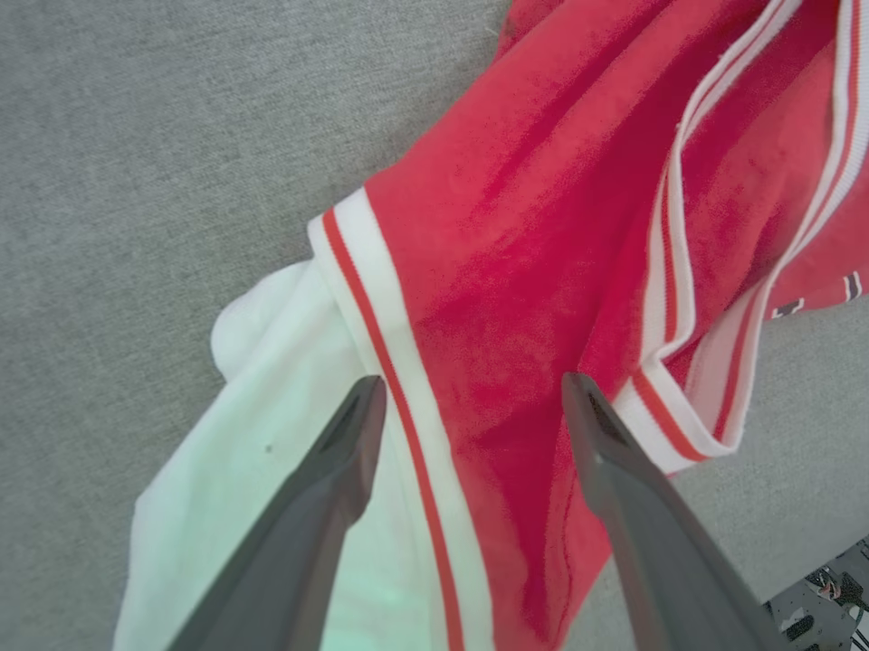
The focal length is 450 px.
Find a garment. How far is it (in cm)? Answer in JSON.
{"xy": [698, 164], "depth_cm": 14.5}
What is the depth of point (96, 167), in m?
0.128
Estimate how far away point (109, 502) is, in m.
0.131
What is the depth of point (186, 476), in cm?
13.3
